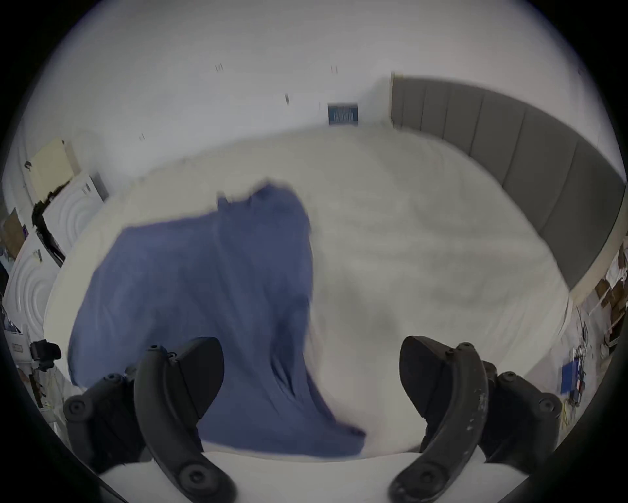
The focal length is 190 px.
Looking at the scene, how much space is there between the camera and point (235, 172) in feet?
1.659

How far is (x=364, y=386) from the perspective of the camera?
0.156 metres

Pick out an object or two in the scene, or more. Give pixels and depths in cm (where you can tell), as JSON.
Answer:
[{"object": "shirt", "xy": [203, 278], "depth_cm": 25.5}, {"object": "grey padded panel", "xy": [509, 152]}]

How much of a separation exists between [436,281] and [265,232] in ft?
0.885

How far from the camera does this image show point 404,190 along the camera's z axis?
35.9cm

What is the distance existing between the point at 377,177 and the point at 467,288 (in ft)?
1.017

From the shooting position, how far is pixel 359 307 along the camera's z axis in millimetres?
216

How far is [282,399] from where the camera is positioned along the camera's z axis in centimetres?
15.1

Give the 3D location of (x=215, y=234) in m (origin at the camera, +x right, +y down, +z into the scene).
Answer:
(-0.179, -0.032, 0.306)

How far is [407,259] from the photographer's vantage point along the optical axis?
251 millimetres

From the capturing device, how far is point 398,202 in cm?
33.4

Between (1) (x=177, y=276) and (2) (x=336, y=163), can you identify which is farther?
(2) (x=336, y=163)

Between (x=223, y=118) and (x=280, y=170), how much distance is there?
2.509ft

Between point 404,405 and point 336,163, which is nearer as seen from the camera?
point 404,405

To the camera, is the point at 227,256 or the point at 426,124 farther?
the point at 426,124

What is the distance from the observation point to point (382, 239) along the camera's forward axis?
0.279 m

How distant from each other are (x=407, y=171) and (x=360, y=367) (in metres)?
0.455

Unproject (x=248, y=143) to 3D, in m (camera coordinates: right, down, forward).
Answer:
(-0.318, -0.522, 0.764)
